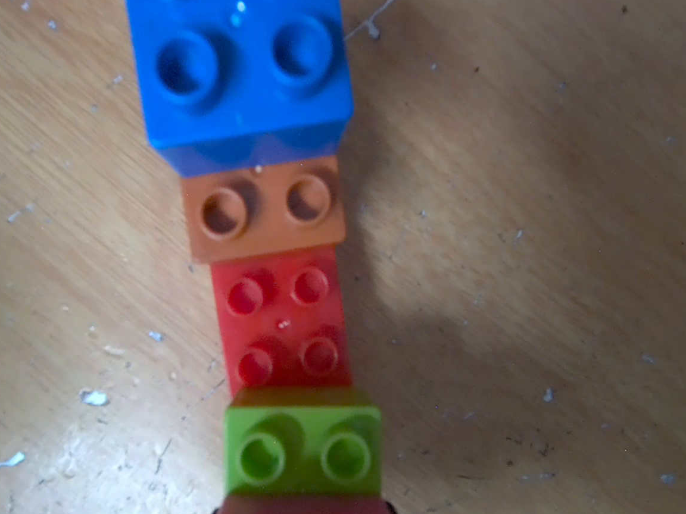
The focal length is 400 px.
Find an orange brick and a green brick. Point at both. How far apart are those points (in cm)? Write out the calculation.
Orange brick: pixel (264, 209), depth: about 8.3 cm
Green brick: pixel (303, 435), depth: about 7.6 cm
Difference across the image: about 4.2 cm
Depth difference = 8.3 - 7.6 = 0.7 cm
Total distance = sqrt(difference across the image^2 + depth difference^2) = sqrt(4.2^2 + 0.7^2) = 4.3 cm
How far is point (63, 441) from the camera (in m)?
0.120
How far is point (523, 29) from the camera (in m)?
0.120
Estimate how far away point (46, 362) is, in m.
0.119
